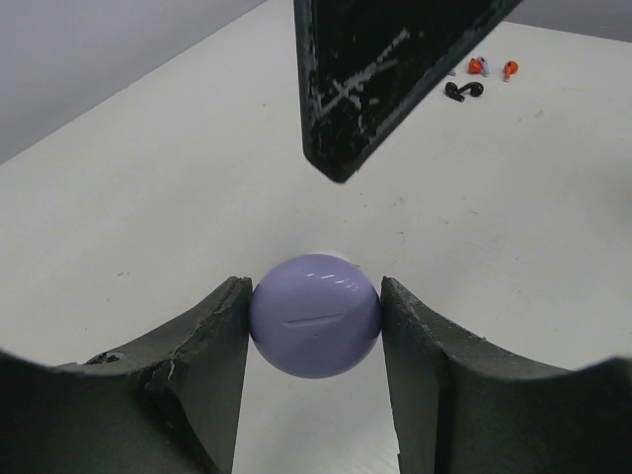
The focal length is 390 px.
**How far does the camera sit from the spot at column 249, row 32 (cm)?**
65.0

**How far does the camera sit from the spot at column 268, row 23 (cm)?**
66.3

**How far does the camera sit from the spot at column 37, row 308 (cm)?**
34.9

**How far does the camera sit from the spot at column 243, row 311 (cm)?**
13.2

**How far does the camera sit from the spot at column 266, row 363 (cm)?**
29.4

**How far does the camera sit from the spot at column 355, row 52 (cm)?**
8.3

